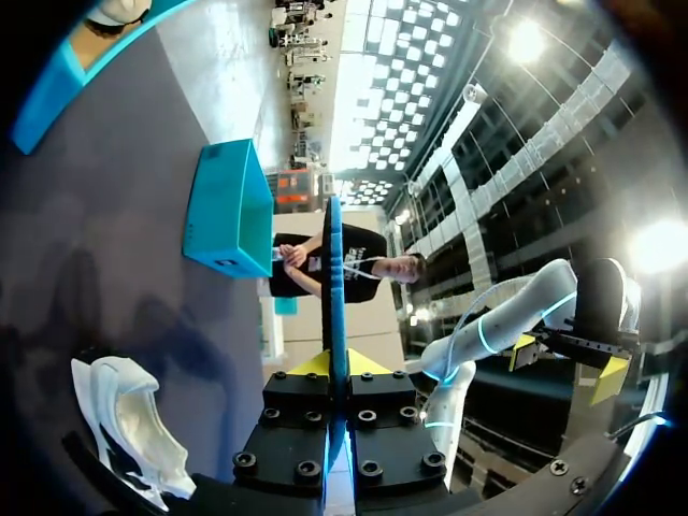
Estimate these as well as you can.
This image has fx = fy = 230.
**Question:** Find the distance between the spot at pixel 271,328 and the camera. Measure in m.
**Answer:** Roughly 1.666 m.

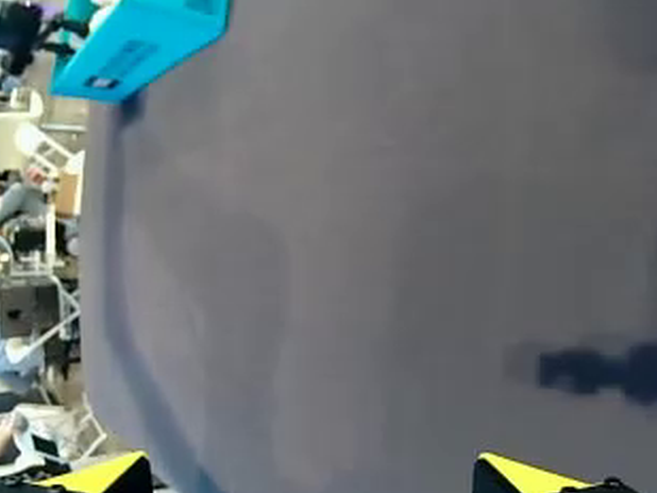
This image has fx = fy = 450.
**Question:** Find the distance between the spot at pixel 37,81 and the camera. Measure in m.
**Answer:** Roughly 5.378 m.

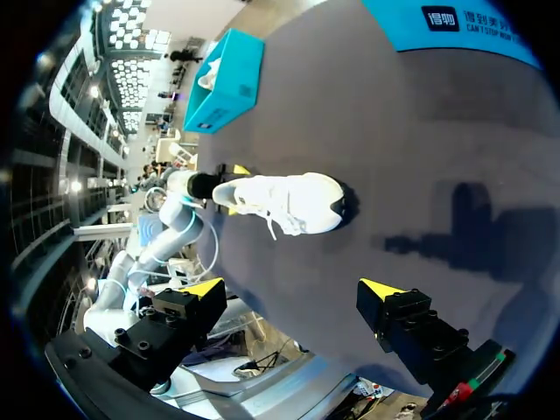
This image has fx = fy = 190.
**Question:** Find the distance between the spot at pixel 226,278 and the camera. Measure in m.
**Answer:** Roughly 0.673 m.

